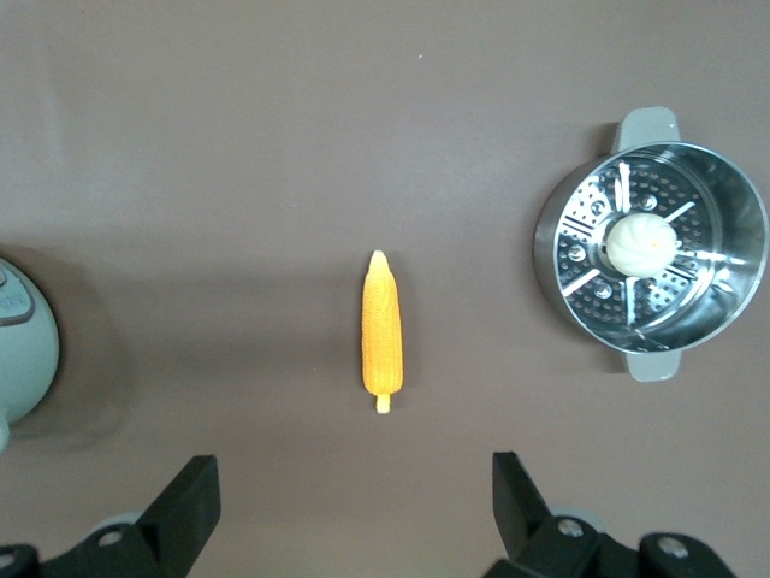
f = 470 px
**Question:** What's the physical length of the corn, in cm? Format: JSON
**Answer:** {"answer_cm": 20.6}

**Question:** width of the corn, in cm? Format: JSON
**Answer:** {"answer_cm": 4.7}

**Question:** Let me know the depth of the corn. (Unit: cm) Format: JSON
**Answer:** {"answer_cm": 56.7}

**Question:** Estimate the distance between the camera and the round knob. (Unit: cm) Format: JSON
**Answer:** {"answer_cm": 54.4}

